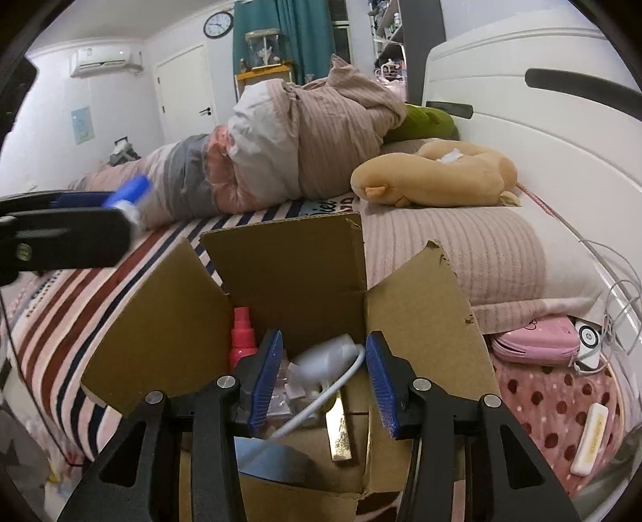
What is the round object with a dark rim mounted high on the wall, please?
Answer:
A wall clock
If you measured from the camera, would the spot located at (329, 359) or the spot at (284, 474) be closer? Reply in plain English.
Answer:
The nearer one is the spot at (284, 474).
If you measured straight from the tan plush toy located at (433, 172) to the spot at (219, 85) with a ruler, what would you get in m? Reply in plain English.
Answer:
roughly 3.198 metres
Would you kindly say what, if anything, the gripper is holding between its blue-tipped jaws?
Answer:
The gripper appears to be holding a white cable or stick-like item between its jaws.
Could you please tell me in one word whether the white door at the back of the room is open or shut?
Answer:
Shut
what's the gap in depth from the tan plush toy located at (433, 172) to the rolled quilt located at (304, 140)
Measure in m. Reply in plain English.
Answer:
The gap is 0.154 metres.
